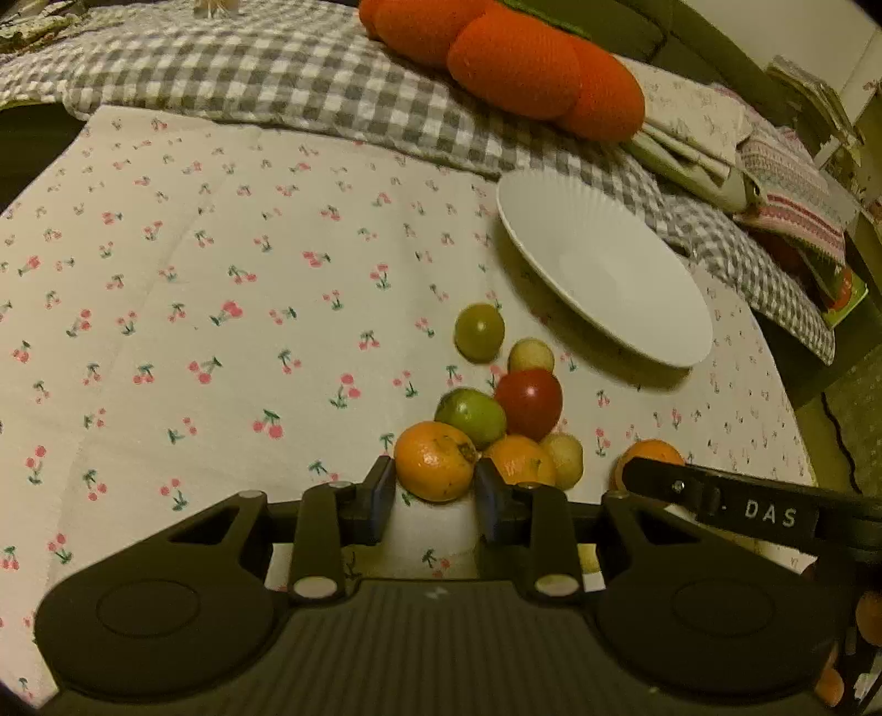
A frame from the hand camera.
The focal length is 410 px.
The red tomato at (x=531, y=396) appears at a camera distance of 7.8 inches.
The cherry-print cloth appears at a camera distance of 7.7 inches.
The pale round fruit at (x=561, y=446) appears at a camera distance of 7.6 inches.
The green tomato at (x=479, y=331) appears at a camera distance of 8.6 inches.
Edge to edge, the green tomato at (x=479, y=331) spans 1.1 inches.
